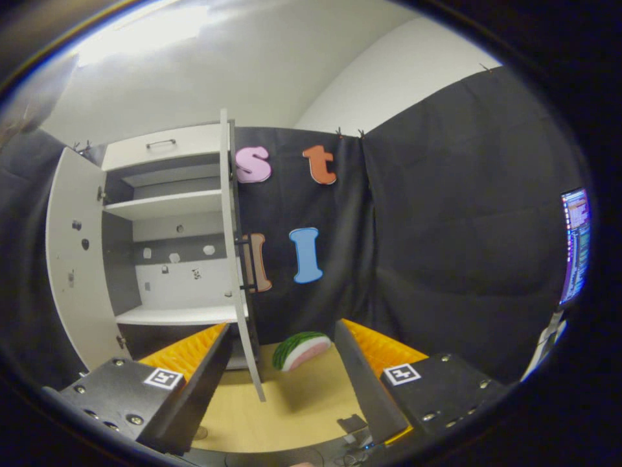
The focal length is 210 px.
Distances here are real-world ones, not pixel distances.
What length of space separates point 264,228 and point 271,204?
5.49 inches

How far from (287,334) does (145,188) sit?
1.081 metres

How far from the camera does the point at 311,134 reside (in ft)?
3.832

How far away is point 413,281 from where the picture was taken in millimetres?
958

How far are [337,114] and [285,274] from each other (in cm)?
177.2

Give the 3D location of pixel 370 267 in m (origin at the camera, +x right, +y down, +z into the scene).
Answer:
(0.349, 0.220, 1.159)

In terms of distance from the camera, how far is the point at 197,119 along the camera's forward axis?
201.3 centimetres

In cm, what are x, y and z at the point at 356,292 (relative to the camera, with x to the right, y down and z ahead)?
(26.4, 37.7, 111.9)

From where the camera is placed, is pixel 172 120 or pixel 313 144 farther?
pixel 172 120

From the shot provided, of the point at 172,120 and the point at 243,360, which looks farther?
the point at 172,120

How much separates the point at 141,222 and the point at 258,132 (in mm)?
831

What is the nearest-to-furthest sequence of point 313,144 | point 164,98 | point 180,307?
point 180,307 → point 313,144 → point 164,98

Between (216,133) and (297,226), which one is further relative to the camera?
(297,226)

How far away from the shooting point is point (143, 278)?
659 millimetres

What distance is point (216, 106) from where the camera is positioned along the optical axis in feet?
6.220

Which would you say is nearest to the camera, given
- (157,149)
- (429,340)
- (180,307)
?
(157,149)

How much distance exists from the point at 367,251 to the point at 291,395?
0.914 meters

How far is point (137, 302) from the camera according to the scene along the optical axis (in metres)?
0.596

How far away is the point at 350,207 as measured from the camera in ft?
3.770

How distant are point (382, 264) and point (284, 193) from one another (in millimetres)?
711

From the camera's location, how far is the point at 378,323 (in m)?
1.117

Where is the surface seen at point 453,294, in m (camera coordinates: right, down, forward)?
(0.665, 0.302, 0.749)

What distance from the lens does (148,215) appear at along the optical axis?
0.639m
